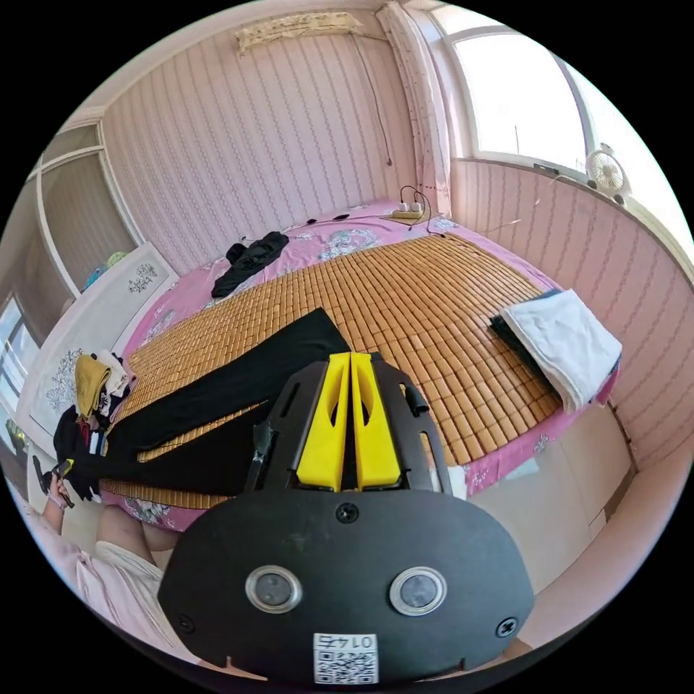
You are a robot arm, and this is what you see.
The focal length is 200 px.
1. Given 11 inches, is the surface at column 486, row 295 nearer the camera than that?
no
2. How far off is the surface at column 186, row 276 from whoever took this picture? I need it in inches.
55.0 inches
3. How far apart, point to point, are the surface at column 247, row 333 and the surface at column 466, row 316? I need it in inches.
24.1 inches
